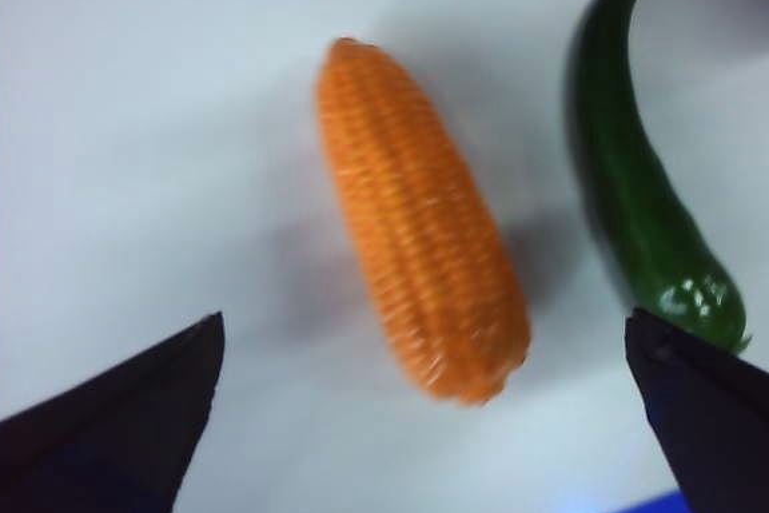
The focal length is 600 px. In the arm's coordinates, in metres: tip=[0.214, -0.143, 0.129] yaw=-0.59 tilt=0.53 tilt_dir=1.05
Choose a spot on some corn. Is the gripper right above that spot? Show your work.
Corn: pixel (419, 221)
Going straight down, the gripper lands at: (433, 327)
Gap right in the picture ≈ -0.005 m
Gap up in the picture ≈ 0.033 m
Picture right, in the arm's axes = (cos(yaw), sin(yaw)) = (cos(-0.59), sin(-0.59)) = (0.831, -0.556)
Picture up, in the arm's axes = (-sin(yaw), cos(yaw)) = (0.556, 0.831)
Move = gap right * picture right + gap up * picture up = -0.005 * (0.831, -0.556) + 0.033 * (0.556, 0.831) = (0.014, 0.030) m
Goal = tip + move = (0.214, -0.143) + (0.014, 0.030) = (0.228, -0.113) m
Length of the move = sqrt(0.014^2 + 0.030^2) = 0.033 m
Lined up (within 0.02 m)? 0.033 >= 0.02, so no
